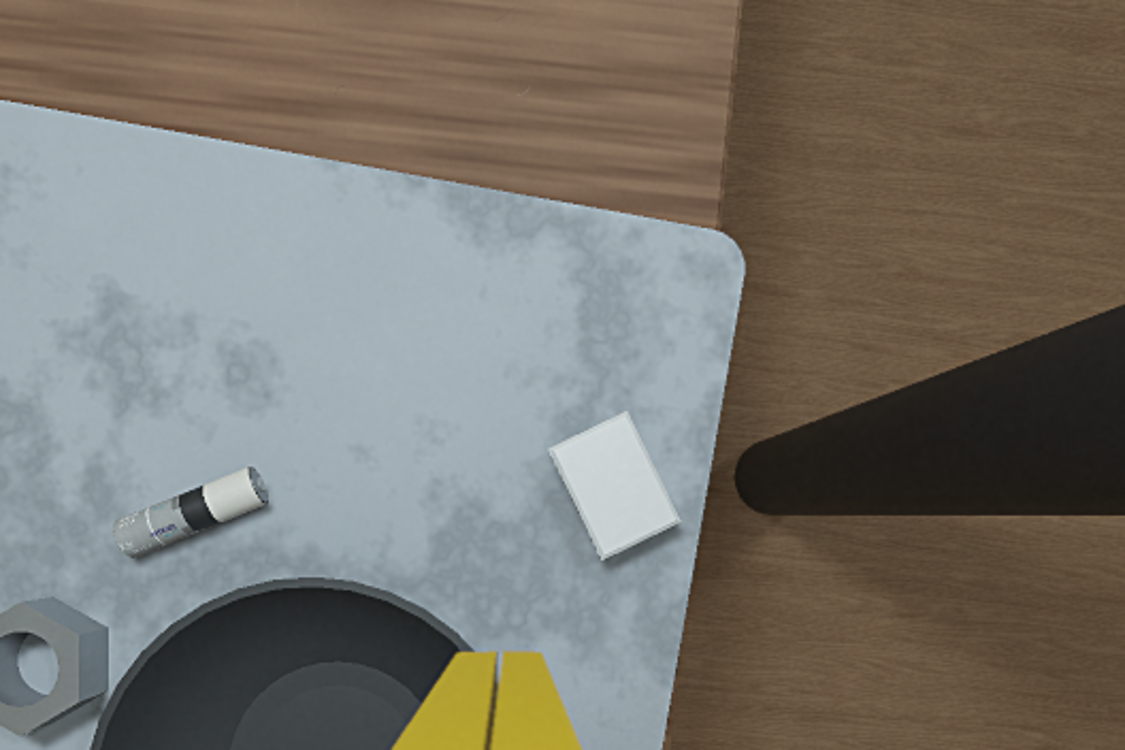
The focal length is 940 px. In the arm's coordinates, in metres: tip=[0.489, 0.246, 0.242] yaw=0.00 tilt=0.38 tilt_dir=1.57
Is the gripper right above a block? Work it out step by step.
Block: at (614, 484)
Spot straight below the gripper: (533, 584)
Offset right in the picture ≈ 0.028 m
Offset up in the picture ≈ 0.035 m
Picture right, in the arm's axes = (cos(yaw), sin(yaw)) = (cos(0.00), sin(0.00)) = (1.000, 0.000)
Picture up, in the arm's axes = (-sin(yaw), cos(yaw)) = (0.000, 1.000)
Move = offset right × picture right + offset up × picture up = 0.028 × (1.000, 0.000) + 0.035 × (0.000, 1.000) = (0.028, 0.035) m
Target = tip + move = (0.489, 0.246) + (0.028, 0.035) = (0.517, 0.281) m
Distance to move = √(0.028² + 0.035²) = 0.045 m
Lined up (within 0.02 m)? 0.045 ≥ 0.02, so no
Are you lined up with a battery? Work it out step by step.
Battery: at (190, 512)
Spot straight below the gripper: (533, 584)
Offset right in the picture ≈ -0.116 m
Offset up in the picture ≈ 0.026 m
Picture right, in the arm's axes = (cos(yaw), sin(yaw)) = (cos(0.00), sin(0.00)) = (1.000, 0.000)
Picture up, in the arm's axes = (-sin(yaw), cos(yaw)) = (0.000, 1.000)
Move = offset right × picture right + offset up × picture up = -0.116 × (1.000, 0.000) + 0.026 × (0.000, 1.000) = (-0.116, 0.026) m
Target = tip + move = (0.489, 0.246) + (-0.116, 0.026) = (0.373, 0.272) m
Distance to move = √((-0.116)² + 0.026²) = 0.119 m
Lined up (within 0.02 m)? 0.119 ≥ 0.02, so no
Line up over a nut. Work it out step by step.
Nut: at (3, 676)
Spot straight below the gripper: (533, 584)
Offset right in the picture ≈ -0.181 m
Offset up in the picture ≈ -0.030 m
Picture right, in the arm's axes = (cos(yaw), sin(yaw)) = (cos(0.00), sin(0.00)) = (1.000, 0.000)
Picture up, in the arm's axes = (-sin(yaw), cos(yaw)) = (0.000, 1.000)
Move = offset right × picture right + offset up × picture up = -0.181 × (1.000, 0.000) + (-0.030) × (0.000, 1.000) = (-0.181, -0.030) m
Target = tip + move = (0.489, 0.246) + (-0.181, -0.030) = (0.308, 0.216) m
Distance to move = √((-0.181)² + (-0.030)²) = 0.183 m
Lined up before moving (within 0.02 m)? 0.183 ≥ 0.02, so no
